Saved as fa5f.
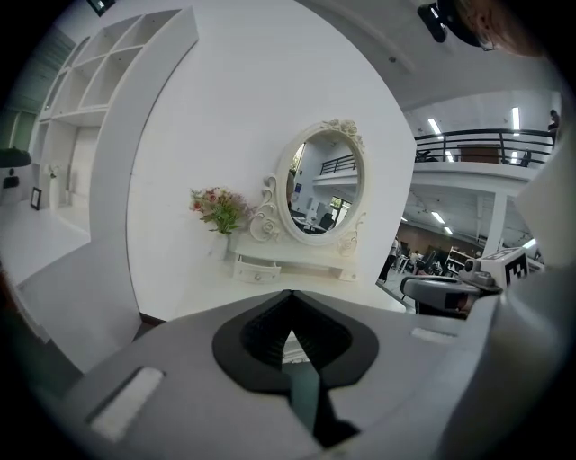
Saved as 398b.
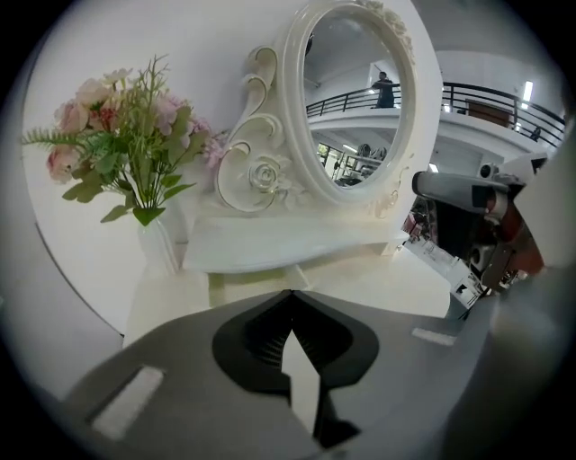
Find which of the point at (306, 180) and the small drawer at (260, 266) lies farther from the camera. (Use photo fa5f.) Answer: The point at (306, 180) is further away.
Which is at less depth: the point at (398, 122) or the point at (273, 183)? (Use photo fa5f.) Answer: Pretty sure it's the point at (273, 183).
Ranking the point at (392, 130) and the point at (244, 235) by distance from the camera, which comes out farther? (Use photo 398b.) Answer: I think the point at (392, 130).
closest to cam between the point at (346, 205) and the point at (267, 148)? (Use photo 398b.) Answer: The point at (267, 148) is closer to the camera.
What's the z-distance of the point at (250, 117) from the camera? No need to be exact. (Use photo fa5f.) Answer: Somewhere near 51 centimeters.
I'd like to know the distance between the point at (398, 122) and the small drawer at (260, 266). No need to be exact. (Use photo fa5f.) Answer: It comes to 142 centimeters.
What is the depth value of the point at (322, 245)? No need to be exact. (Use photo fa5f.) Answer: Around 75 centimeters.
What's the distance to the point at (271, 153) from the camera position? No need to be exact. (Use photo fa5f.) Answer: Roughly 58 centimeters from the viewpoint.
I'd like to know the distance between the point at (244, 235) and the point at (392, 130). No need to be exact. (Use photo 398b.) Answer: Best guess: 411 centimeters.
